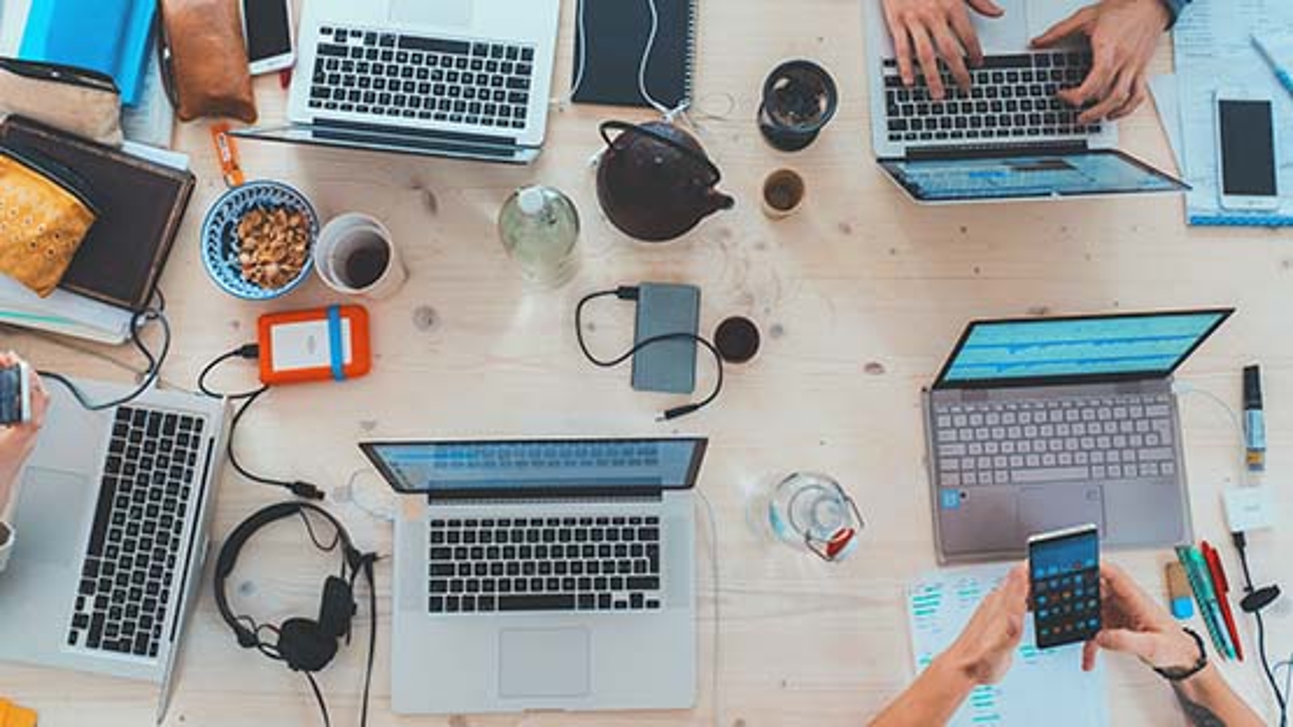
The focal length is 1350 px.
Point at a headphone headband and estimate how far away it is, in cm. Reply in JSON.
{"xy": [255, 530], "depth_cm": 156.9}
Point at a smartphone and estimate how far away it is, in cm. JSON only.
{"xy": [1065, 586], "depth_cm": 148.5}
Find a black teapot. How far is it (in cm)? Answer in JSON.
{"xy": [655, 180], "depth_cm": 149.5}
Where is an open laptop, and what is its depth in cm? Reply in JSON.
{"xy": [543, 574], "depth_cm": 154.6}
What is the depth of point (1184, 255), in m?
1.65
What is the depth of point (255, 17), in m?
1.63
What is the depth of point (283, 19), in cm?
162.4
